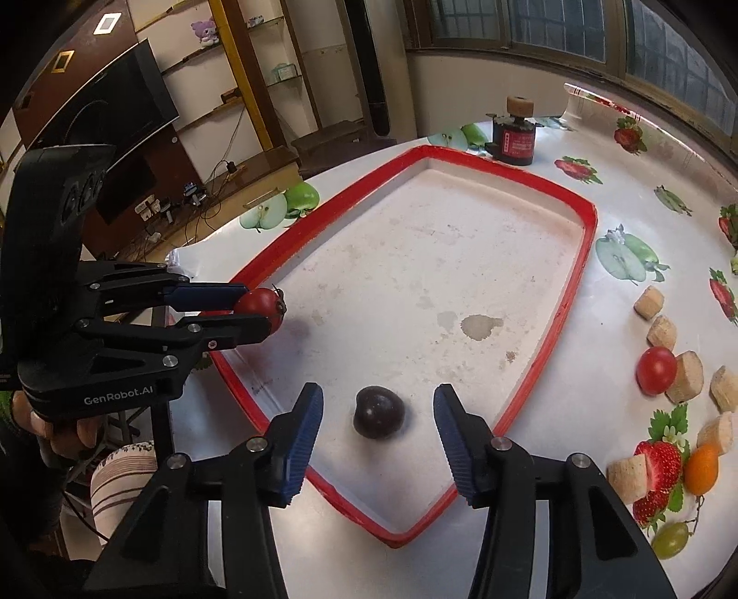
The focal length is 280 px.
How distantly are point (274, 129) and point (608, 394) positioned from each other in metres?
2.13

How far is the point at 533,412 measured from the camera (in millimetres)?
141

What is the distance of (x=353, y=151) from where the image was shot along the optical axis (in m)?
1.08

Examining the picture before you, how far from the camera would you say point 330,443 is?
0.15 meters

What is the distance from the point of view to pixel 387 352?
0.18m

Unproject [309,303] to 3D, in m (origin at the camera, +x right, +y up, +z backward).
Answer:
(-0.050, 0.010, -0.211)

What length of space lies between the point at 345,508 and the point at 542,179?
30.0 centimetres

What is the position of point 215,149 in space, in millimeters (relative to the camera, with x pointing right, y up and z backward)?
(-1111, 1162, -1475)

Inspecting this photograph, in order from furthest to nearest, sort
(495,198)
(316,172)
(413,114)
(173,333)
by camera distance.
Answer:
(413,114), (316,172), (495,198), (173,333)

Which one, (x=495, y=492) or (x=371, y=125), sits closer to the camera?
(x=495, y=492)

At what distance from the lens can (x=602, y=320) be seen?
6.33 inches

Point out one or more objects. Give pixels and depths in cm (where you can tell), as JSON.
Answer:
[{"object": "dark purple plum", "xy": [379, 411], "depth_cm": 13.5}, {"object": "orange fruit", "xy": [701, 469]}, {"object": "small red tomato", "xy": [656, 370]}, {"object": "green grape", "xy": [671, 539]}, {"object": "tray", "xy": [477, 253], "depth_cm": 21.2}]

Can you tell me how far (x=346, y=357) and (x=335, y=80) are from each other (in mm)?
2120

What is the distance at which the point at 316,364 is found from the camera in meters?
0.18

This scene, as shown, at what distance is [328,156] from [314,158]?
77mm

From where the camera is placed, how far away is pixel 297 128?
5.493 feet

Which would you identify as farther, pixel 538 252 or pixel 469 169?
pixel 469 169

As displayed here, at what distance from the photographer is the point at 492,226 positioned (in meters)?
0.23
